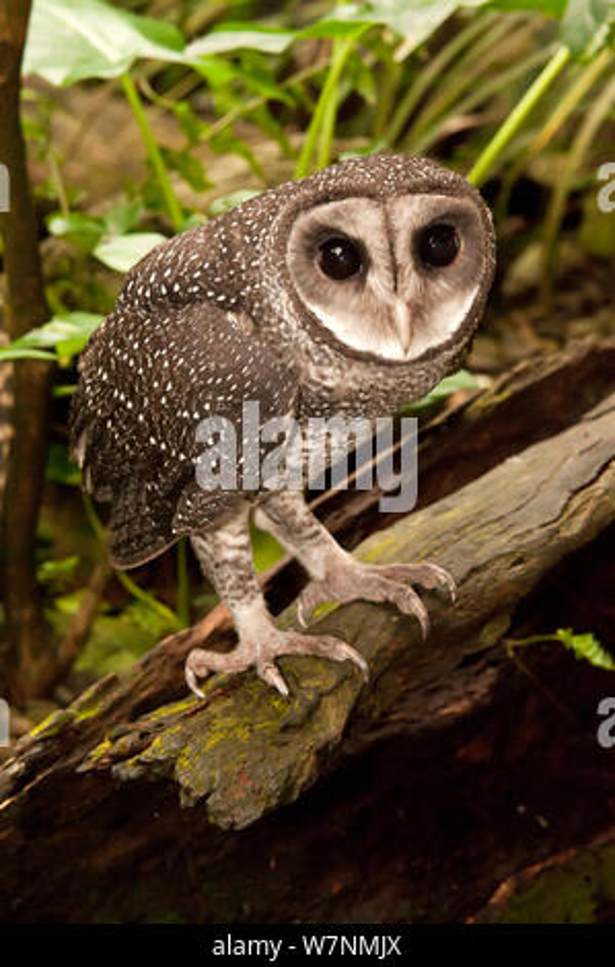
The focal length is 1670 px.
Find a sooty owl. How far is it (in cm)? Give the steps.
Position in the image: (286, 350)
Edges: (188, 679), (402, 157)
Size in pixels = √((402 - 188)² + (679 - 157)²) = 564 px
Physical size ≈ 29.0 cm
Distance from the camera = focal length × physical size / size in pixels = 1670 × 29.0 / 564 = 85.9 cm
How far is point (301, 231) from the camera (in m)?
0.812
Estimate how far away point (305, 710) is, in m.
0.881
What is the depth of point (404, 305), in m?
0.805
